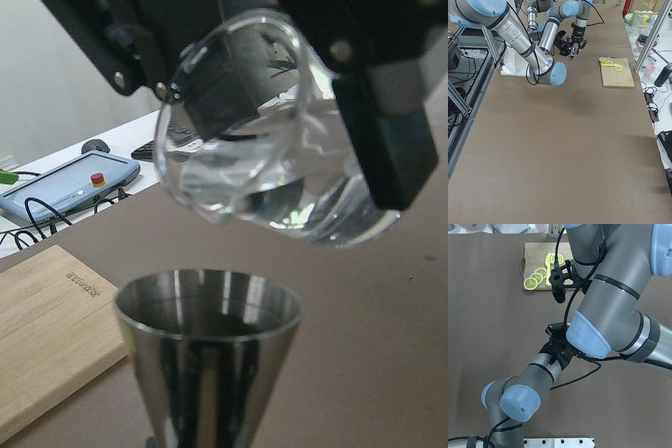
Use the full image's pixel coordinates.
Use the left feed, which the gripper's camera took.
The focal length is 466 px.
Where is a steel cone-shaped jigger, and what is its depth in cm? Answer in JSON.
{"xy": [207, 350], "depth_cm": 9.6}
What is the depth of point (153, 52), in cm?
13.7
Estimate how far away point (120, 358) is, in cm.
44.4
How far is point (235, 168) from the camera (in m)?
0.133
